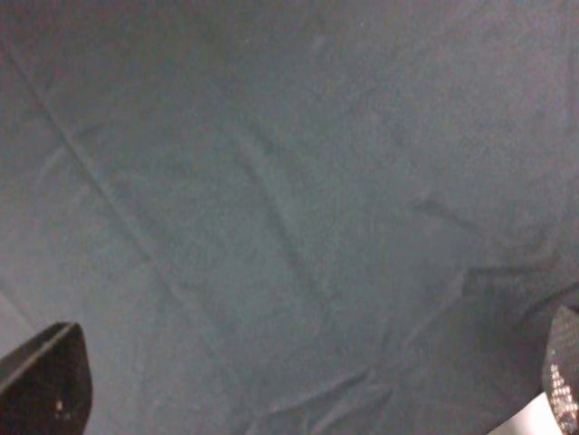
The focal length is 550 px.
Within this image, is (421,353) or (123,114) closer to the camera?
(421,353)

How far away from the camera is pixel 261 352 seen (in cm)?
38.7

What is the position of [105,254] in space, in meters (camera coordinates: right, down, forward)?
(-0.138, 0.030, 0.414)

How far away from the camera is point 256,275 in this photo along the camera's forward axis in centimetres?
39.5

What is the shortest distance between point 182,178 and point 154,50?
106 mm

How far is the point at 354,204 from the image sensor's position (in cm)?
39.1

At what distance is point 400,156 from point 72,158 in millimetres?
249

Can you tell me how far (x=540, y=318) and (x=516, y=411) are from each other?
6.2cm

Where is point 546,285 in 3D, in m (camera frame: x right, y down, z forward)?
(0.169, 0.046, 0.364)

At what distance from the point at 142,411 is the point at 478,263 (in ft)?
0.838

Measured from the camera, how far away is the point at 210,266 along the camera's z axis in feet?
1.315

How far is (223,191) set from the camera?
0.407 m

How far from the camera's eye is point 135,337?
15.83 inches

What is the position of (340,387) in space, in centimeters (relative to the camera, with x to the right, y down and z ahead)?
(3.5, 11.7, 37.6)

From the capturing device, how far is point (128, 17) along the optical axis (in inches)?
17.26

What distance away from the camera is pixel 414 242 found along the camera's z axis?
381mm

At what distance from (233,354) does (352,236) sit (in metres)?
0.118

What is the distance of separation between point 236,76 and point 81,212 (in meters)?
0.157

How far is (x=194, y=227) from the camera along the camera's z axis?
407 millimetres

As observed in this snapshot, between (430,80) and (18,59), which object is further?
(18,59)
